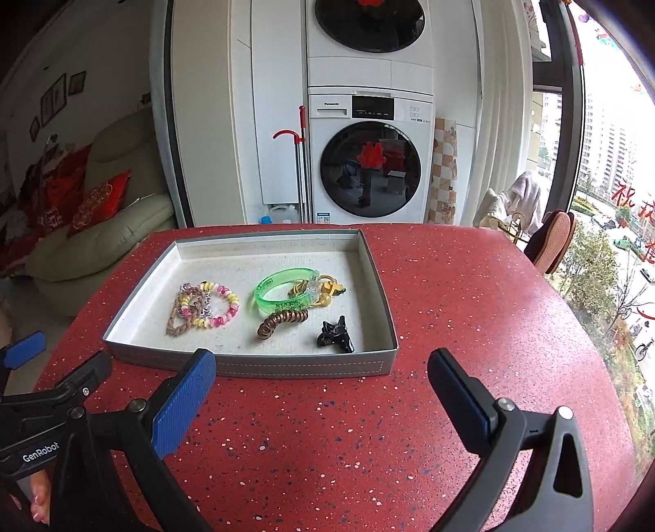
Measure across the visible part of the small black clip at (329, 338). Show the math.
Actual size ≈ 3.0 cm
Opposite edges: (317, 343), (348, 333)
Apparent size = √((348 - 317)² + (343 - 333)²) = 33 px
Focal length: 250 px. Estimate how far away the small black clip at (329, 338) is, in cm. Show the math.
Depth = focal length × actual size / apparent size = 250 × 3.0 / 33 = 22.7 cm
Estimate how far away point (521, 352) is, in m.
0.203
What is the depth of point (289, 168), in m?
1.182
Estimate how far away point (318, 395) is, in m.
0.193
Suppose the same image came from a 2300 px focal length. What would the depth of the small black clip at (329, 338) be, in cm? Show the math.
Depth = focal length × actual size / apparent size = 2300 × 3.0 / 33 = 209.1 cm
